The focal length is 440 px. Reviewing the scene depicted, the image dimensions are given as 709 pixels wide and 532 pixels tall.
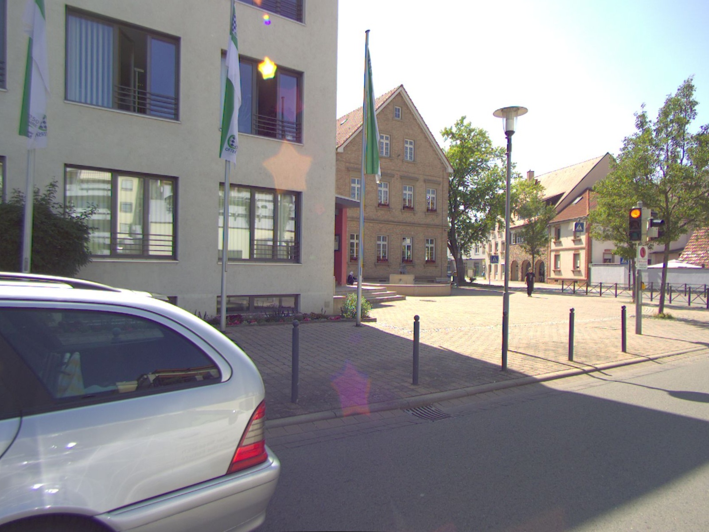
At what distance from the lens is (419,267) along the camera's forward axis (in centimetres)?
3684

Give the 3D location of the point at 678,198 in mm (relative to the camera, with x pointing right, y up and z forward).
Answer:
(10640, 2129, 14849)

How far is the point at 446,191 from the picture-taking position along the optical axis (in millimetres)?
43984

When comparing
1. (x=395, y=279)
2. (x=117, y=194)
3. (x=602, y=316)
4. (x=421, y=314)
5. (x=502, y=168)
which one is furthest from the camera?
(x=395, y=279)

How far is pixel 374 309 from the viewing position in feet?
45.5

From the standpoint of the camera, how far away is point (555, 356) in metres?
7.71

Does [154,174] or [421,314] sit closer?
[154,174]

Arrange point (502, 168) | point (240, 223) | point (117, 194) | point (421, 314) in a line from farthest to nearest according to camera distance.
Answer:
point (421, 314), point (240, 223), point (117, 194), point (502, 168)

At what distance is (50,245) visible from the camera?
7685 mm

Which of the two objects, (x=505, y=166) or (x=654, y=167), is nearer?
(x=505, y=166)

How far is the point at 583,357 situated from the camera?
7.83 meters

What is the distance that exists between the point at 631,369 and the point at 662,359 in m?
1.27

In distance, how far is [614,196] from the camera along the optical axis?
15457 mm

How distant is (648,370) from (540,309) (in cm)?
939

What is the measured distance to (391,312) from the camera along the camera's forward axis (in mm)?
13307

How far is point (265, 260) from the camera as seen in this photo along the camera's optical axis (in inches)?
459

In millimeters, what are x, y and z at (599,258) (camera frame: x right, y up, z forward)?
(25870, 747, 47220)

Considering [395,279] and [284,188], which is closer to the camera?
[284,188]

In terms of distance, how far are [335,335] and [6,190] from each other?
7.19 m

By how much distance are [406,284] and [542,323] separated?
41.3 ft

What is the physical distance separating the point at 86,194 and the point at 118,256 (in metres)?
1.59

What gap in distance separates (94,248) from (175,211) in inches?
76.8

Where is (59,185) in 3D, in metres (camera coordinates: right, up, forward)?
(-6.32, 1.65, 9.09)
